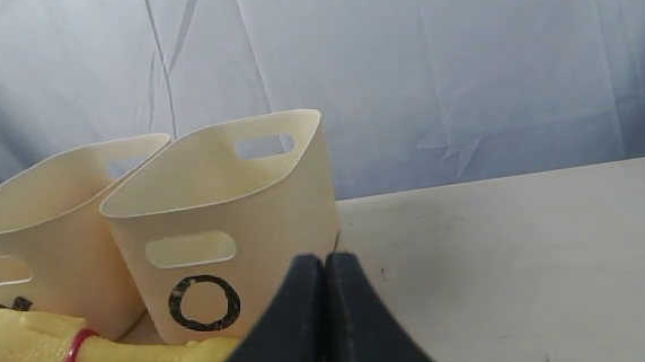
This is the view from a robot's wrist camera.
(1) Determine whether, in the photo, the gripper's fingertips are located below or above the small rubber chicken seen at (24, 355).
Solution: Above.
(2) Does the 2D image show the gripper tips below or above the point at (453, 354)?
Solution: Above.
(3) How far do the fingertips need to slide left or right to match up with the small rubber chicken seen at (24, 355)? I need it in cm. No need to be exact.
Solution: 23 cm left.
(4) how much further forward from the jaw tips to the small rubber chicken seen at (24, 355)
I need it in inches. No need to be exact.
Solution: 10 in.
